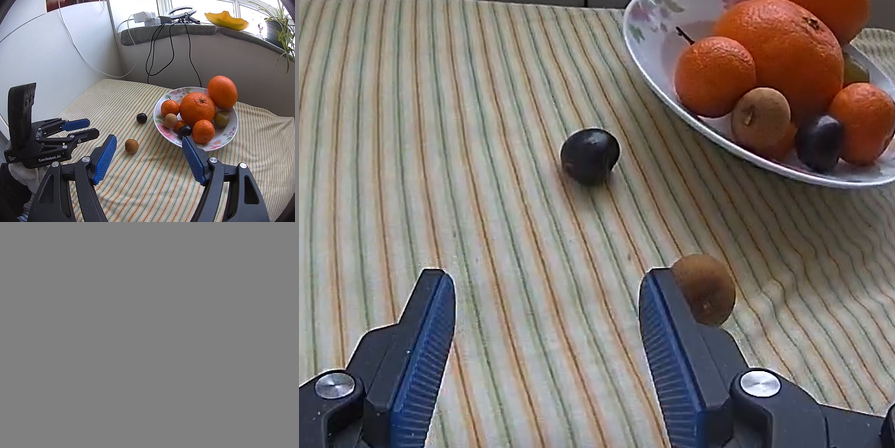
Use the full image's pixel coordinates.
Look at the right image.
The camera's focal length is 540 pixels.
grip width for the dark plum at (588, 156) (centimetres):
2
